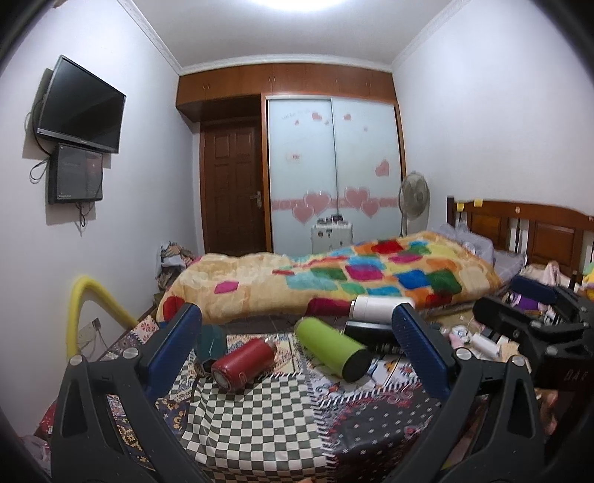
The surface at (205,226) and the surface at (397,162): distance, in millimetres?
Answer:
Approx. 2512 mm.
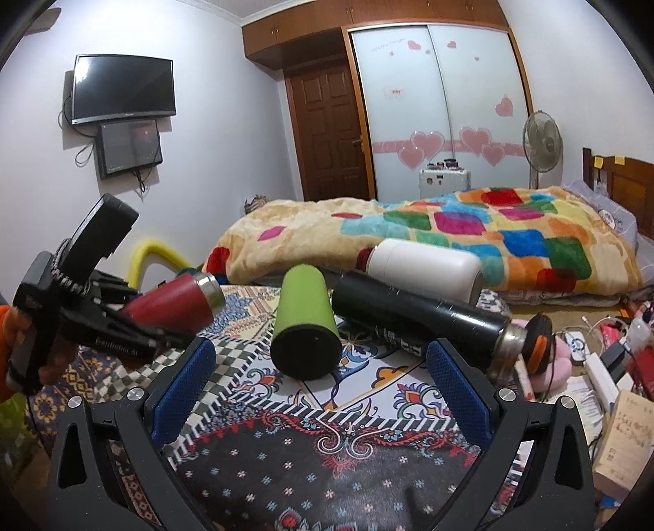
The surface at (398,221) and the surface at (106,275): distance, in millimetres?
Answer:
Approx. 676 mm.
